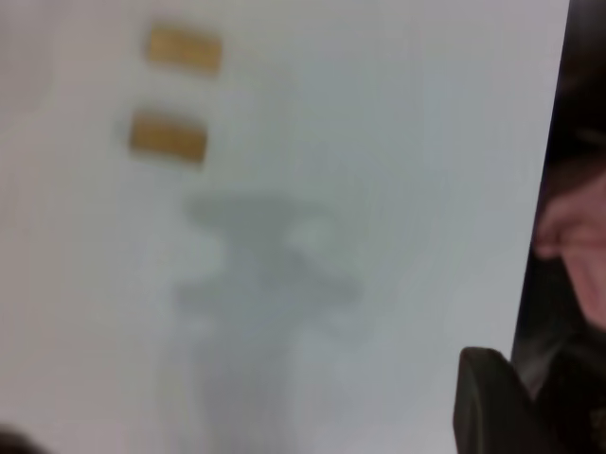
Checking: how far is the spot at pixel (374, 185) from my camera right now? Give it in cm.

Looking through the camera, the spot at pixel (374, 185) is about 55.2 cm away.

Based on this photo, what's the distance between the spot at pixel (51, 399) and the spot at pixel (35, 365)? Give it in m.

The actual distance between the spot at pixel (51, 399) and the spot at pixel (35, 365) is close to 0.031 m.

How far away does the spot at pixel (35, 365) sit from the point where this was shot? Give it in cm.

Measured from the camera, the spot at pixel (35, 365) is 47.8 cm away.

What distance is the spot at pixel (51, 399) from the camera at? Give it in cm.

From the viewpoint of this photo, the spot at pixel (51, 399) is 48.0 cm away.

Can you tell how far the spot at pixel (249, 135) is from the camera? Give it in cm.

Measured from the camera, the spot at pixel (249, 135) is 52.6 cm away.

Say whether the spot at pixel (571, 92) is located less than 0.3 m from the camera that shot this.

Nope.

